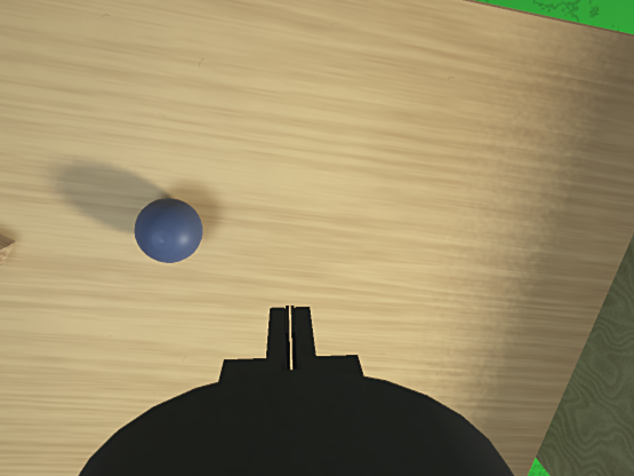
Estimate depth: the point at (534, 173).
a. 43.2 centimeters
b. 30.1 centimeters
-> b. 30.1 centimeters
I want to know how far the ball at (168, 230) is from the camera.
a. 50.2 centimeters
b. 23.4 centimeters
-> b. 23.4 centimeters
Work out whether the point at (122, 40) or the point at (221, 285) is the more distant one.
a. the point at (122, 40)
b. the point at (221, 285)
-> b. the point at (221, 285)
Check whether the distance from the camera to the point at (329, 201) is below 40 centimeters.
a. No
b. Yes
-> b. Yes
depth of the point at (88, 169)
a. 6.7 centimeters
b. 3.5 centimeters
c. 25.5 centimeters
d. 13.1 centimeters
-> c. 25.5 centimeters
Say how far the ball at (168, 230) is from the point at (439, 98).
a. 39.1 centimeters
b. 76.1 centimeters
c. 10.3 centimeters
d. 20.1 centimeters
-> d. 20.1 centimeters
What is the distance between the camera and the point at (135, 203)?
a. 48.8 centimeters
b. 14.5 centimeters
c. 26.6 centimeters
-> c. 26.6 centimeters
